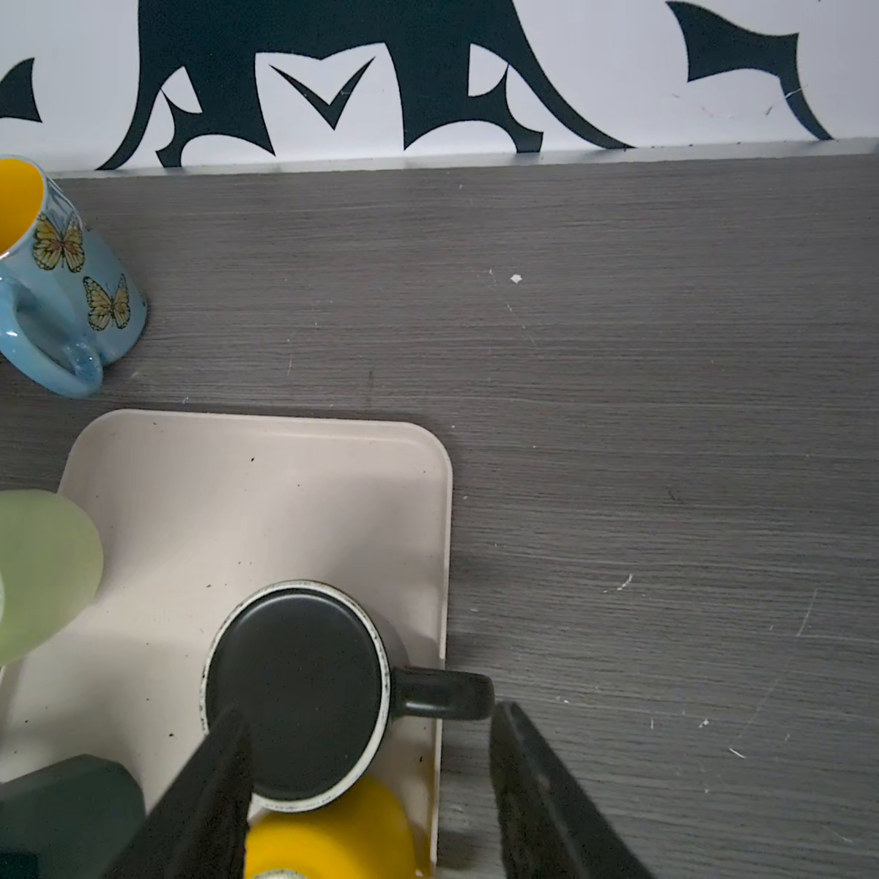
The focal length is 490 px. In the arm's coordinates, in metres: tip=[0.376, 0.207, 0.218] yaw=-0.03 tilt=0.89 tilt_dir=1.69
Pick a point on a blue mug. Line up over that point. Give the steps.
Blue mug: pixel (82, 297)
Where the gripper would land: (421, 697)
Error right in the image ≈ -0.217 m
Error up in the image ≈ 0.228 m
Image right, in the arm's axes = (cos(yaw), sin(yaw)) = (cos(-0.03), sin(-0.03)) = (1.000, -0.030)
Image up, in the arm's axes = (-sin(yaw), cos(yaw)) = (0.030, 1.000)
Move = error right × image right + error up × image up = -0.217 × (1.000, -0.030) + 0.228 × (0.030, 1.000) = (-0.210, 0.235) m
Goal = tip + move = (0.376, 0.207) + (-0.210, 0.235) = (0.166, 0.442) m
Distance to move = √((-0.210)² + 0.235²) = 0.315 m
Already lined up (within 0.02 m)? 0.315 ≥ 0.02, so no
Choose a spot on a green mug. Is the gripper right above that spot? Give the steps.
Green mug: pixel (42, 555)
Where the gripper would land: (421, 697)
Error right in the image ≈ -0.183 m
Error up in the image ≈ 0.061 m
Image right, in the arm's axes = (cos(yaw), sin(yaw)) = (cos(-0.03), sin(-0.03)) = (1.000, -0.030)
Image up, in the arm's axes = (-sin(yaw), cos(yaw)) = (0.030, 1.000)
Move = error right × image right + error up × image up = -0.183 × (1.000, -0.030) + 0.061 × (0.030, 1.000) = (-0.181, 0.066) m
Goal = tip + move = (0.376, 0.207) + (-0.181, 0.066) = (0.195, 0.273) m
Distance to move = √((-0.181)² + 0.066²) = 0.193 m
Lined up (within 0.02 m)? 0.193 ≥ 0.02, so no
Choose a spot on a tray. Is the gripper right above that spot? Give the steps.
Tray: pixel (249, 502)
Where the gripper would land: (421, 697)
Error right in the image ≈ -0.117 m
Error up in the image ≈ 0.109 m
Image right, in the arm's axes = (cos(yaw), sin(yaw)) = (cos(-0.03), sin(-0.03)) = (1.000, -0.030)
Image up, in the arm's axes = (-sin(yaw), cos(yaw)) = (0.030, 1.000)
Move = error right × image right + error up × image up = -0.117 × (1.000, -0.030) + 0.109 × (0.030, 1.000) = (-0.114, 0.113) m
Goal = tip + move = (0.376, 0.207) + (-0.114, 0.113) = (0.262, 0.320) m
Distance to move = √((-0.114)² + 0.113²) = 0.161 m
Lined up (within 0.02 m)? 0.161 ≥ 0.02, so no
